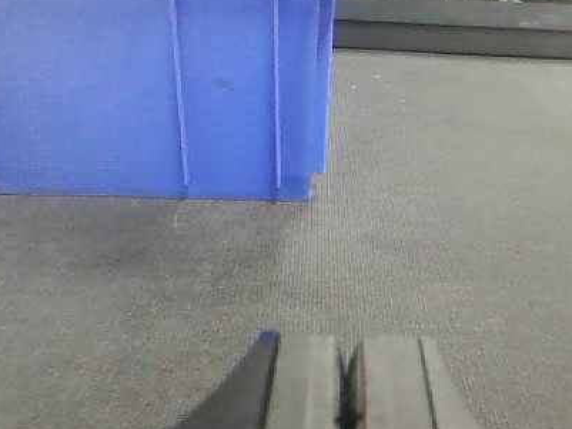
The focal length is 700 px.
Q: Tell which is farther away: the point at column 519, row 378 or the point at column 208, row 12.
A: point at column 208, row 12
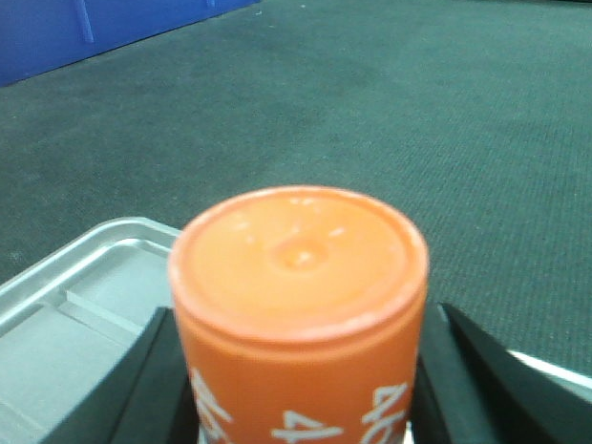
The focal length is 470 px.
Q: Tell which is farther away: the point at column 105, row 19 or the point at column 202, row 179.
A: point at column 105, row 19
